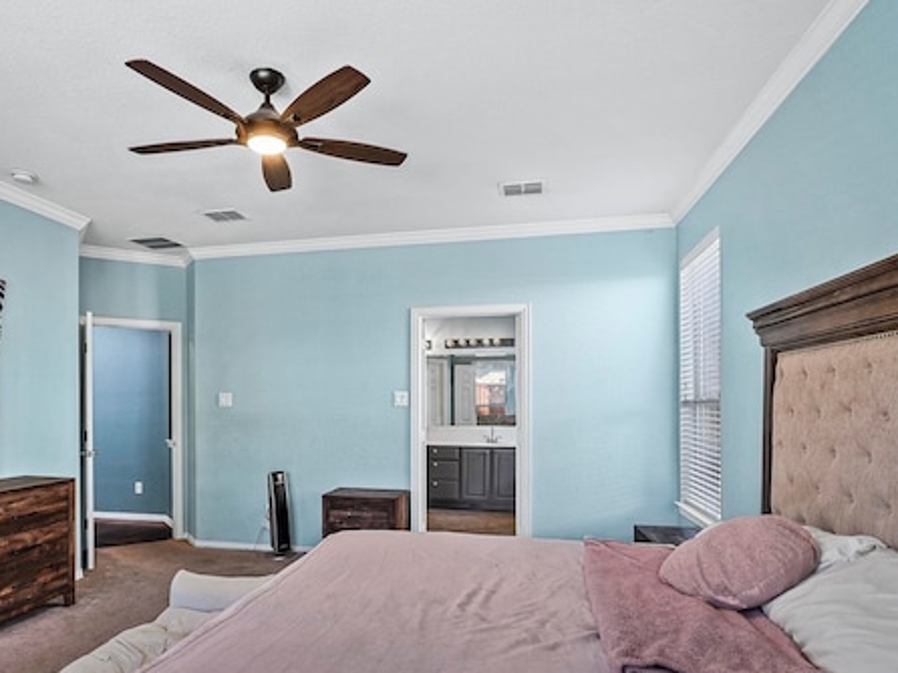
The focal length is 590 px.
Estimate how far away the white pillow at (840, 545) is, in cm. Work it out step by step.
Edge pixels: (817, 568), (886, 546)
True size ≈ 18.6 cm
Size in the image = sqrt((886 - 817)^2 + (568 - 546)^2) = 72 px
Distance from the camera = focal length * true size / size in the image = 590 * 18.6 / 72 = 152.4 cm
